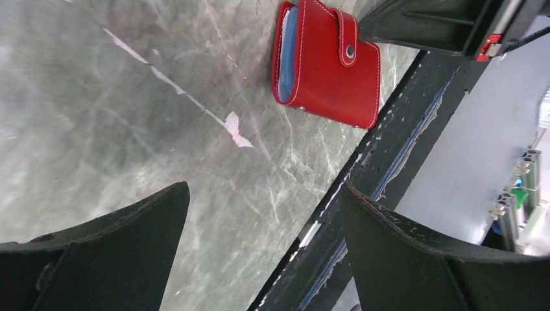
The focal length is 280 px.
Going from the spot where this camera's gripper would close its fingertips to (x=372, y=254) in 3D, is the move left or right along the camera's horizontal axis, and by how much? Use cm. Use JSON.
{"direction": "right", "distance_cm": 4.1}

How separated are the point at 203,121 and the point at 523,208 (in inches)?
34.28

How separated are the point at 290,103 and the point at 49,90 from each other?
13.0 centimetres

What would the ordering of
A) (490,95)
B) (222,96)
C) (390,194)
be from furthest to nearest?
1. (490,95)
2. (390,194)
3. (222,96)

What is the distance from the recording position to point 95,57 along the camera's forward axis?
0.142m

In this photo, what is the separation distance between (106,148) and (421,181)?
372 mm

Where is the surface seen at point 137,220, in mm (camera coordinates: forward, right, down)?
(94, -46, 22)

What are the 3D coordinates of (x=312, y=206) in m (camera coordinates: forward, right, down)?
(0.273, 0.038, 0.048)

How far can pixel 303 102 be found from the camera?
0.188 m

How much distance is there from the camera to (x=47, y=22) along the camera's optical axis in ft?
0.421

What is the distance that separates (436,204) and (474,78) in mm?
190

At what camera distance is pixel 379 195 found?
325mm

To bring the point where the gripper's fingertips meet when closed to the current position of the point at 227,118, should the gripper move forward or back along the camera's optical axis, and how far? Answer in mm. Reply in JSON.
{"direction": "forward", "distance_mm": 45}

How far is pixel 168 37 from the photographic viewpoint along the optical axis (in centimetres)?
15.9

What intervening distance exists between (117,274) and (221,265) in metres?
0.157

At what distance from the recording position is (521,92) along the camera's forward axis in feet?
1.660

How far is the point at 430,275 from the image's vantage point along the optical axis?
0.062 m

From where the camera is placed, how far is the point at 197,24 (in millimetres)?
165

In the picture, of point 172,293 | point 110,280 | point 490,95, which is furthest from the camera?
point 490,95

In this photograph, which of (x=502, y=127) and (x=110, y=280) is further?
(x=502, y=127)

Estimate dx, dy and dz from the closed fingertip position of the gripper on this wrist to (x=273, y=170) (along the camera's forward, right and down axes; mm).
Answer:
(82, 5, -6)

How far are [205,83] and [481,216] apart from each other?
661 mm

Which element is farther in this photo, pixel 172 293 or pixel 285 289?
pixel 285 289

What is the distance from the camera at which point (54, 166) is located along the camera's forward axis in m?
0.146

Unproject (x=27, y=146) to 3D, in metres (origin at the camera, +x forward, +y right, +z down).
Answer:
(0.138, -0.123, -0.006)

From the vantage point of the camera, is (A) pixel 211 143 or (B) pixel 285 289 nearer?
(A) pixel 211 143

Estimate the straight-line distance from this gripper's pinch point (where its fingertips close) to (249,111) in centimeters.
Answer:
7.4
